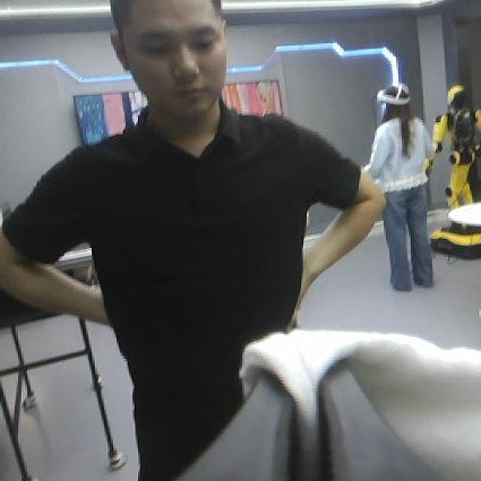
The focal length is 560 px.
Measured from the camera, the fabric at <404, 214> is 394.2 centimetres away.
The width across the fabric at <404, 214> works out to 30.2 centimetres.
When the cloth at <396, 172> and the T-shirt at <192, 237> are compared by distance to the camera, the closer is the T-shirt.
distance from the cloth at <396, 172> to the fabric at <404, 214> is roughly 31.5 centimetres
